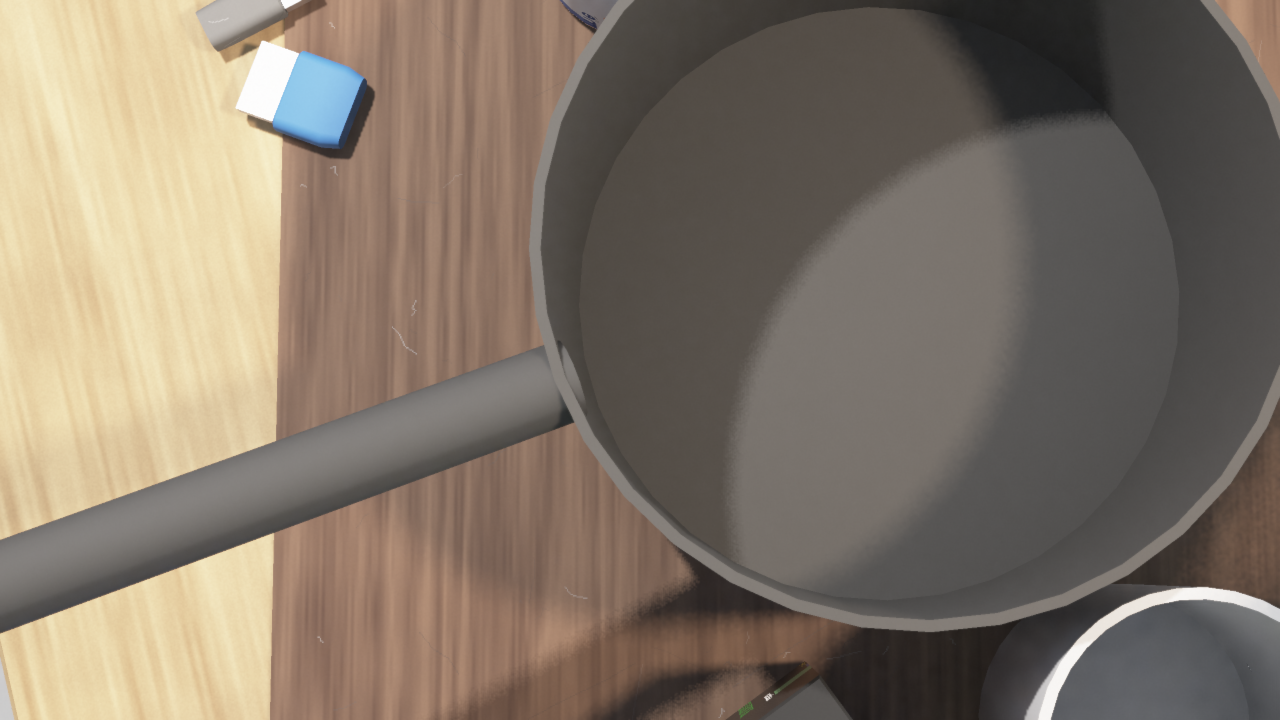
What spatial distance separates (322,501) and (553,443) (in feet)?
0.440

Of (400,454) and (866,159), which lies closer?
(400,454)

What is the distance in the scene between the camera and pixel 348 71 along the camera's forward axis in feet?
2.015

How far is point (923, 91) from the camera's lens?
614mm

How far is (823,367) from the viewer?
605 mm

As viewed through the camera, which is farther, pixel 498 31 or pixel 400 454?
pixel 498 31

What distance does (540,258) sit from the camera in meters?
0.499

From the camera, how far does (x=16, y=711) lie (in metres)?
0.607

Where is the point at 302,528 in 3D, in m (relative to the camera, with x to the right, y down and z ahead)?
(-0.106, 0.053, 0.609)

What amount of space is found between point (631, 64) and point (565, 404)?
0.112m

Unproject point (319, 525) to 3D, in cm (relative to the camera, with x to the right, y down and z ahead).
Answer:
(-10.1, 5.2, 60.9)

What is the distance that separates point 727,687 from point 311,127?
0.719 ft

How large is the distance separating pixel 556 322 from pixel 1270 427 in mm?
236

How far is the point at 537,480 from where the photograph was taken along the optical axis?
0.608 m

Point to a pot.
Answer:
(843, 311)

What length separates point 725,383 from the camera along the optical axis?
606mm

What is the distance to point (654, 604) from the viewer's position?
60.3 cm

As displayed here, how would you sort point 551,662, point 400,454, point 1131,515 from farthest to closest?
point 551,662, point 1131,515, point 400,454
